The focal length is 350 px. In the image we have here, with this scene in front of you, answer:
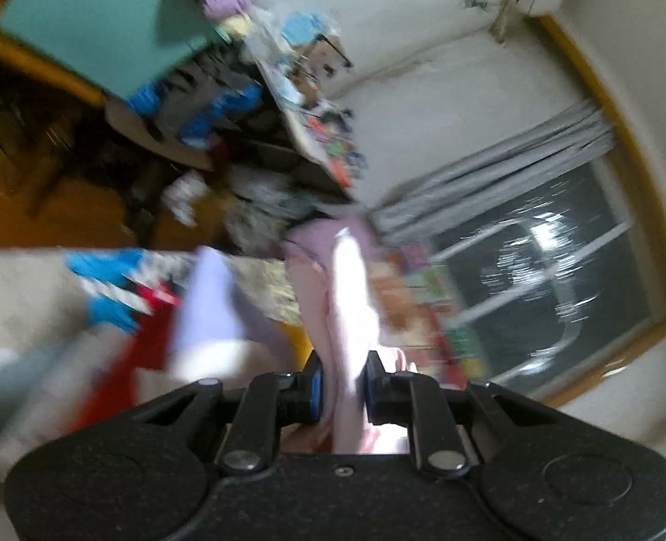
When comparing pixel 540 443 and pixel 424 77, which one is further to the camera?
pixel 424 77

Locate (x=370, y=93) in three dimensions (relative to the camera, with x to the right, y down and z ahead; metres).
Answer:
(0.218, -1.066, 1.891)

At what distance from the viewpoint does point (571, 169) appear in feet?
5.26

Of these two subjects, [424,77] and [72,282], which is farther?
[424,77]

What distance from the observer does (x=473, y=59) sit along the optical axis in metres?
1.75

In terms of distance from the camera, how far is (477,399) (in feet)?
0.27

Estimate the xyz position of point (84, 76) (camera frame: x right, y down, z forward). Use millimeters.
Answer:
(-512, -398, 486)

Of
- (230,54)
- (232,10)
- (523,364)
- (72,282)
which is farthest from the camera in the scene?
(523,364)

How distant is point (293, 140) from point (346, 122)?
103.2cm

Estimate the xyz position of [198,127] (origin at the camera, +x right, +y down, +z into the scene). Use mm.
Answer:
(-386, -409, 880)

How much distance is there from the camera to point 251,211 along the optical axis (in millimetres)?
1579

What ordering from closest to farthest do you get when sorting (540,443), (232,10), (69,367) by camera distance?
(540,443) < (69,367) < (232,10)

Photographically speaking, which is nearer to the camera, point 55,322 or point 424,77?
point 55,322

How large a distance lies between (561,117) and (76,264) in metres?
2.27

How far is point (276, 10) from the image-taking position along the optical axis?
79.2 centimetres

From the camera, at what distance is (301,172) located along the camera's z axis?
1.97 m

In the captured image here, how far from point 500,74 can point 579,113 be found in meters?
0.55

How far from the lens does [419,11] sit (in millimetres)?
1368

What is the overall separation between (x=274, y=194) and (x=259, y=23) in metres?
0.94

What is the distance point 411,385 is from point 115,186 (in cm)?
135.3

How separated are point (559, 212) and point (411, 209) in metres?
0.92

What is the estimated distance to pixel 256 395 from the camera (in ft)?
0.28

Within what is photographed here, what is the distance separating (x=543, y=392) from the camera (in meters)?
1.72
